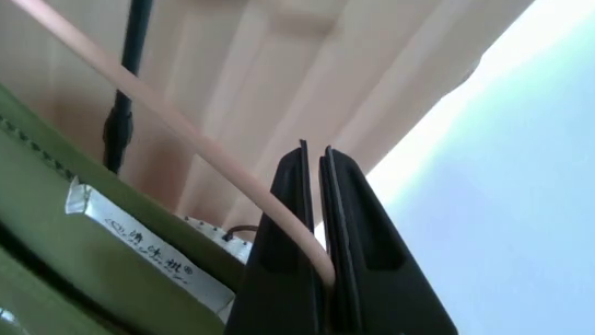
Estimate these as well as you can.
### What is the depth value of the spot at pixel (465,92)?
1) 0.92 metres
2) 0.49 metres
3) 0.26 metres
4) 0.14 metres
1)

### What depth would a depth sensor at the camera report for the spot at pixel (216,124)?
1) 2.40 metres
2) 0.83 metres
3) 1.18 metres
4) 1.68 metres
2)

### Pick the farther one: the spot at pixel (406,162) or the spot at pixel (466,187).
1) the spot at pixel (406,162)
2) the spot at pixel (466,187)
1)

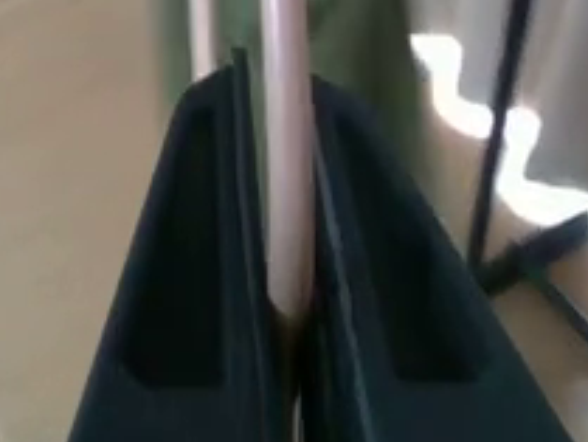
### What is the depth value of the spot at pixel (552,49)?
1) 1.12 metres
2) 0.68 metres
1)

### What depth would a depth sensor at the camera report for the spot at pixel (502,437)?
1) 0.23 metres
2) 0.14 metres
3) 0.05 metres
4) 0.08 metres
4)

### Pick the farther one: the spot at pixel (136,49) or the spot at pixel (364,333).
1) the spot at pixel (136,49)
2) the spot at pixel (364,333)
1)

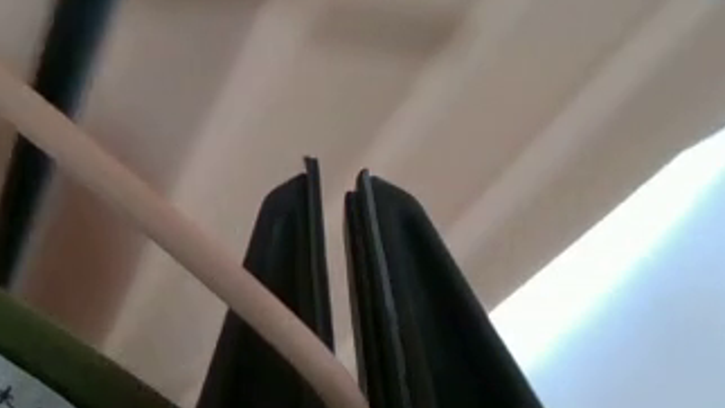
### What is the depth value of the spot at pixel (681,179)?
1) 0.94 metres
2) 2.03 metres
1)

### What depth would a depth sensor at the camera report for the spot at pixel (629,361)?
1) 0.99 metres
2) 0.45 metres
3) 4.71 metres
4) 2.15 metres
1)

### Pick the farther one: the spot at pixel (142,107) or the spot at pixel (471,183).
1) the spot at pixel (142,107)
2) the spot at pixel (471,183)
2)

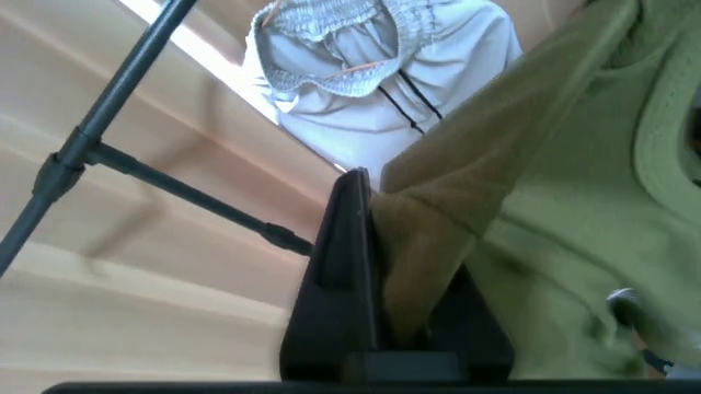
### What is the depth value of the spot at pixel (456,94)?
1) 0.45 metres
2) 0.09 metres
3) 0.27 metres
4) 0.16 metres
1)

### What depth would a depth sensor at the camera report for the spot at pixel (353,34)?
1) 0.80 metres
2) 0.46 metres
2)

